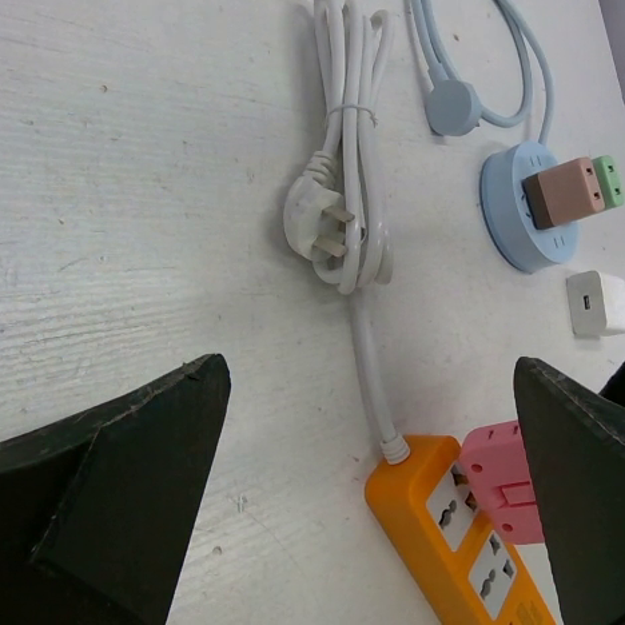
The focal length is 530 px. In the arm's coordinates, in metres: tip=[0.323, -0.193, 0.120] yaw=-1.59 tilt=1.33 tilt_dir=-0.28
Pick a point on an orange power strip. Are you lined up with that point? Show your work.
Orange power strip: pixel (473, 578)
Spot straight below the gripper: (200, 406)
Gap right in the picture ≈ 0.145 m
Gap up in the picture ≈ -0.076 m
Picture right, in the arm's axes = (cos(yaw), sin(yaw)) = (cos(-1.59), sin(-1.59)) = (-0.019, -1.000)
Picture up, in the arm's axes = (-sin(yaw), cos(yaw)) = (1.000, -0.019)
Move = gap right × picture right + gap up × picture up = 0.145 × (-0.019, -1.000) + (-0.076) × (1.000, -0.019) = (-0.079, -0.144) m
Goal = tip + move = (0.323, -0.193) + (-0.079, -0.144) = (0.244, -0.337) m
Length of the move = √((-0.079)² + (-0.144)²) = 0.164 m
Lined up (within 0.02 m)? 0.164 ≥ 0.02, so no
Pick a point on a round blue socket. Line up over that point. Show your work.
Round blue socket: pixel (529, 247)
Spot straight below the gripper: (200, 406)
Gap right in the picture ≈ 0.224 m
Gap up in the picture ≈ 0.138 m
Picture right, in the arm's axes = (cos(yaw), sin(yaw)) = (cos(-1.59), sin(-1.59)) = (-0.019, -1.000)
Picture up, in the arm's axes = (-sin(yaw), cos(yaw)) = (1.000, -0.019)
Move = gap right × picture right + gap up × picture up = 0.224 × (-0.019, -1.000) + 0.138 × (1.000, -0.019) = (0.134, -0.227) m
Goal = tip + move = (0.323, -0.193) + (0.134, -0.227) = (0.457, -0.420) m
Length of the move = √(0.134² + (-0.227)²) = 0.264 m
Lined up before moving (within 0.02 m)? 0.264 ≥ 0.02, so no
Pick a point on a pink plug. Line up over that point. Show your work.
Pink plug: pixel (494, 464)
Spot straight below the gripper: (200, 406)
Gap right in the picture ≈ 0.125 m
Gap up in the picture ≈ -0.021 m
Picture right, in the arm's axes = (cos(yaw), sin(yaw)) = (cos(-1.59), sin(-1.59)) = (-0.019, -1.000)
Picture up, in the arm's axes = (-sin(yaw), cos(yaw)) = (1.000, -0.019)
Move = gap right × picture right + gap up × picture up = 0.125 × (-0.019, -1.000) + (-0.021) × (1.000, -0.019) = (-0.023, -0.125) m
Goal = tip + move = (0.323, -0.193) + (-0.023, -0.125) = (0.300, -0.318) m
Length of the move = √((-0.023)² + (-0.125)²) = 0.127 m
Lined up before moving (within 0.02 m)? 0.127 ≥ 0.02, so no
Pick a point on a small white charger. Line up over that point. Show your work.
Small white charger: pixel (598, 298)
Spot straight below the gripper: (200, 406)
Gap right in the picture ≈ 0.331 m
Gap up in the picture ≈ 0.125 m
Picture right, in the arm's axes = (cos(yaw), sin(yaw)) = (cos(-1.59), sin(-1.59)) = (-0.019, -1.000)
Picture up, in the arm's axes = (-sin(yaw), cos(yaw)) = (1.000, -0.019)
Move = gap right × picture right + gap up × picture up = 0.331 × (-0.019, -1.000) + 0.125 × (1.000, -0.019) = (0.119, -0.333) m
Goal = tip + move = (0.323, -0.193) + (0.119, -0.333) = (0.442, -0.526) m
Length of the move = √(0.119² + (-0.333)²) = 0.354 m
Lined up before moving (within 0.02 m)? 0.354 ≥ 0.02, so no
